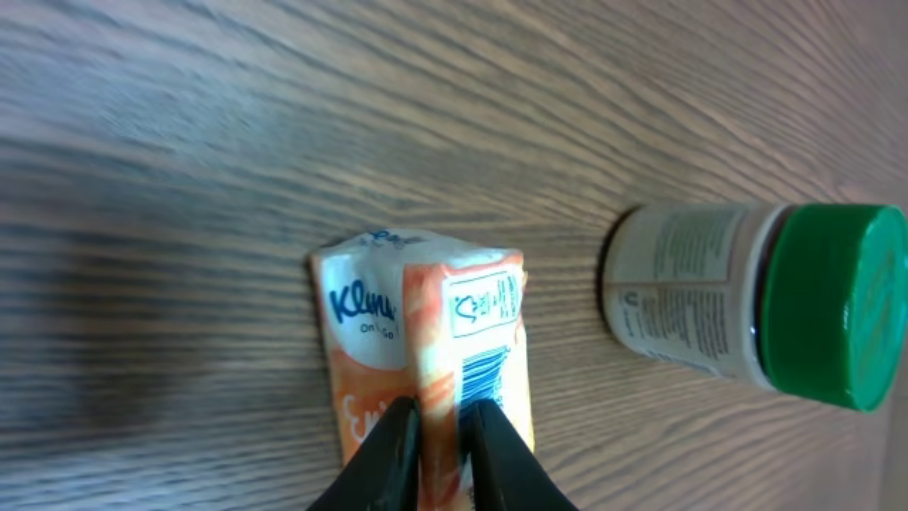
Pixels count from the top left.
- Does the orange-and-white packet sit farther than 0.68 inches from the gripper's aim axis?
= Yes
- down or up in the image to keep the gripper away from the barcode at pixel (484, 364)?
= down
